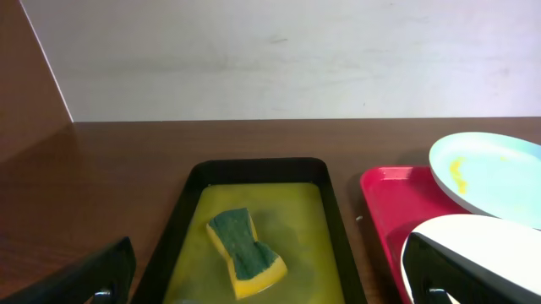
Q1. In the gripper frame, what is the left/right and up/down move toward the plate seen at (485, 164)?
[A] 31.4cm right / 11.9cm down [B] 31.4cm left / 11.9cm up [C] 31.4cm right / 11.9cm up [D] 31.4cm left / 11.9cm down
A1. A

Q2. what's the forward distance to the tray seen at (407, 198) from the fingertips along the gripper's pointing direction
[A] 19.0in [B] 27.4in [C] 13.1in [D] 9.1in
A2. D

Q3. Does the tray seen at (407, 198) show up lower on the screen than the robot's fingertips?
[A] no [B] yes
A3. A

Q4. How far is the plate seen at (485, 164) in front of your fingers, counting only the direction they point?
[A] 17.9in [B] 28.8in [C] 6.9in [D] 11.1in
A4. D

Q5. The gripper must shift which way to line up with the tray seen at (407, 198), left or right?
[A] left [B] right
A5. B

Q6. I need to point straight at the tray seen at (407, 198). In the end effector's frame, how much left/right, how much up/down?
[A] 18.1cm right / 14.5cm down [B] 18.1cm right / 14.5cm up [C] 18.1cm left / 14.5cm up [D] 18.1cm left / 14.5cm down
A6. A

